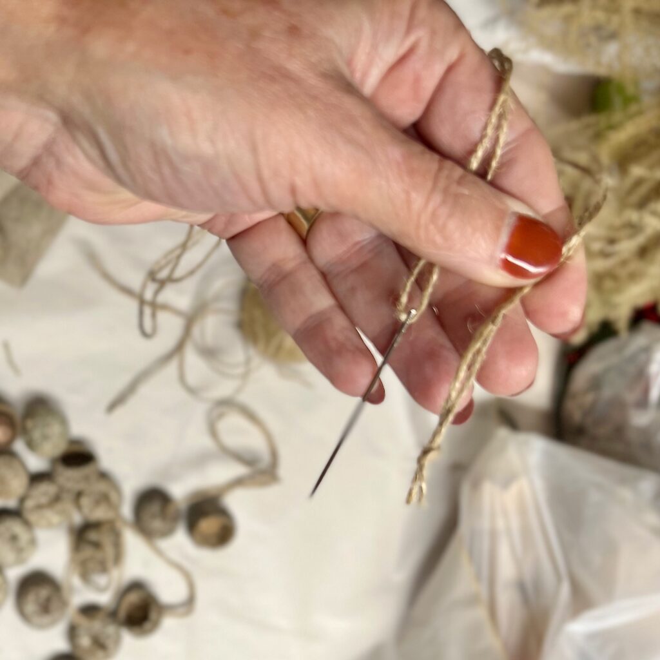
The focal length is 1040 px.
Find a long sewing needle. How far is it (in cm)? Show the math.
Pixel: (366, 394)
Edge pixels: (310, 495), (414, 309)
Apparent span = sqrt((414 - 310)^2 + (495 - 309)^2) = 213 px
Real span ≈ 5.5 cm
Distance = focal length * real span / apparent span = 1040 * 5.5 / 213 = 26.9 cm
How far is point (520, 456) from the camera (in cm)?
40.2
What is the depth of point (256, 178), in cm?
26.0
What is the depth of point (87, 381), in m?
0.393
